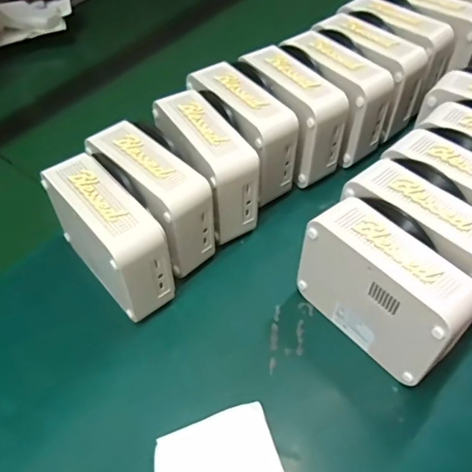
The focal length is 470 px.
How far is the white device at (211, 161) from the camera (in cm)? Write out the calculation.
Endpoints: (181, 91), (253, 229)
Real size ≈ 14.7 cm
Apparent size = √((253 − 181)² + (229 − 91)²) = 156 px
Distance = focal length × real size ÷ apparent size = 470 × 14.7 ÷ 156 = 44.3 cm
